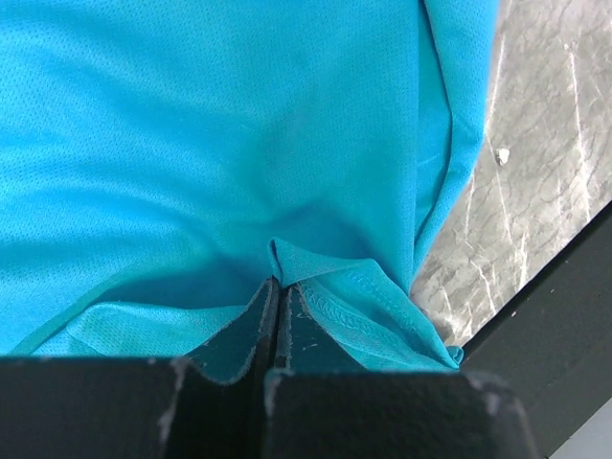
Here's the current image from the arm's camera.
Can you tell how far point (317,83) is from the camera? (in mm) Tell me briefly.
From the lens, point (317,83) is about 169 millimeters away.
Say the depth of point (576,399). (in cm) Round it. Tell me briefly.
Point (576,399) appears at a camera distance of 27 centimeters.
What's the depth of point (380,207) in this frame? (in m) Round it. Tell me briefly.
Point (380,207) lies at roughly 0.18 meters from the camera.
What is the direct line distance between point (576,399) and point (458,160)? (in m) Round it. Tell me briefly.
Point (576,399) and point (458,160) sit about 0.20 meters from each other.
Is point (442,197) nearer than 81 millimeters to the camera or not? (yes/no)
no
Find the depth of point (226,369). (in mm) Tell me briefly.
Point (226,369) has a depth from the camera of 71 millimeters.
